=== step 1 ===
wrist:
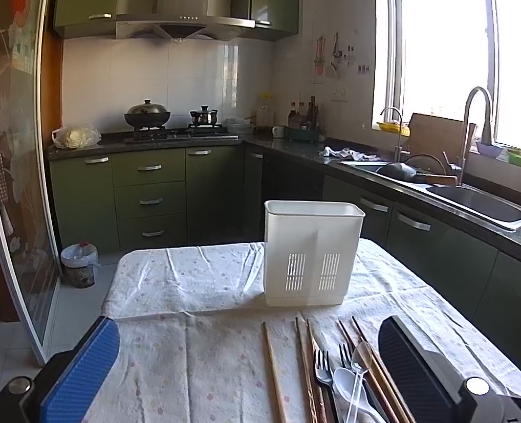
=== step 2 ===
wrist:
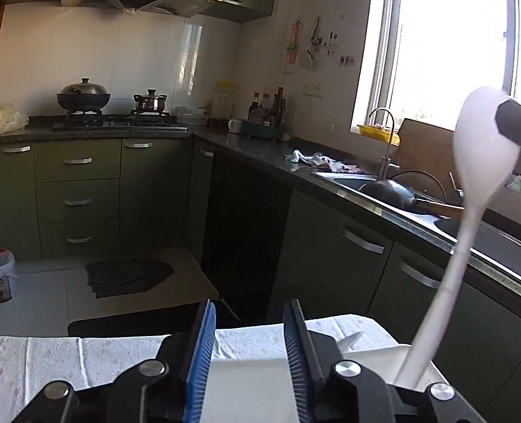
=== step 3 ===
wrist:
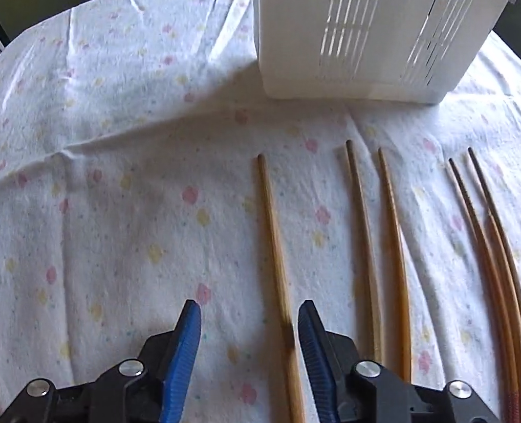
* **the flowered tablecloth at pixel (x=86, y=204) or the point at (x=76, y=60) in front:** The flowered tablecloth at pixel (x=86, y=204).
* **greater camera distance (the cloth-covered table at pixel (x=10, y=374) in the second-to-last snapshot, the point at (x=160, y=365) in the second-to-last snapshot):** The cloth-covered table at pixel (x=10, y=374) in the second-to-last snapshot.
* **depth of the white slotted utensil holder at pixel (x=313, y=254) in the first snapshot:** 46.0cm.
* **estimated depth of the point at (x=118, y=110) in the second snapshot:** 189.3cm.
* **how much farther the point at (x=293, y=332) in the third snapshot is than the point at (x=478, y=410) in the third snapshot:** 7.9cm.
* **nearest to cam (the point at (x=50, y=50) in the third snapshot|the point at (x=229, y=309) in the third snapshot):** The point at (x=229, y=309) in the third snapshot.
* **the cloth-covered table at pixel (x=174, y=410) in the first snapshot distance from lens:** 28.6cm.
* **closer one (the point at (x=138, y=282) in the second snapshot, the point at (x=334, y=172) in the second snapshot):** The point at (x=334, y=172) in the second snapshot.
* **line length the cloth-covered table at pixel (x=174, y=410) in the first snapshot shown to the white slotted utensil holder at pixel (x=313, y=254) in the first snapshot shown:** 28.9cm.
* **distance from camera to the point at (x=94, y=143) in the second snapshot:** 141.3cm.
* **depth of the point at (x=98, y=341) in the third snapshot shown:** 12.6cm.
